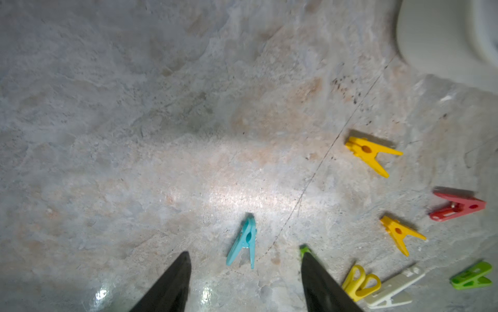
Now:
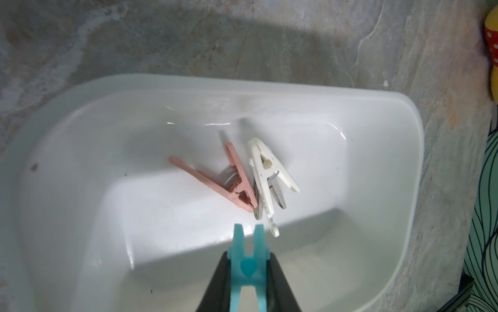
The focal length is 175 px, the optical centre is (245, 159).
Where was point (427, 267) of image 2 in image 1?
out of view
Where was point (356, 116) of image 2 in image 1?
out of view
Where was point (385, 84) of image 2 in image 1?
out of view
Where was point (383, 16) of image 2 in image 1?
out of view
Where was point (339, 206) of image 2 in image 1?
out of view
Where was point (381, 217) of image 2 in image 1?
out of view
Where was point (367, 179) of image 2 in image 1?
out of view
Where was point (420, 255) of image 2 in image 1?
out of view
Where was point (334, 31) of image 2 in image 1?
out of view
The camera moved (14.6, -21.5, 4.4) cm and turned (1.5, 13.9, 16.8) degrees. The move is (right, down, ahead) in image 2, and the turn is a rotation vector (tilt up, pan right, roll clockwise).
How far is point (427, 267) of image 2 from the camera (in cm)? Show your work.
In image 1: out of view, so can't triangulate
Depth by eye: about 33.1 cm
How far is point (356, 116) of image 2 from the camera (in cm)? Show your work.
In image 1: out of view, so can't triangulate
Depth by eye: about 16.1 cm
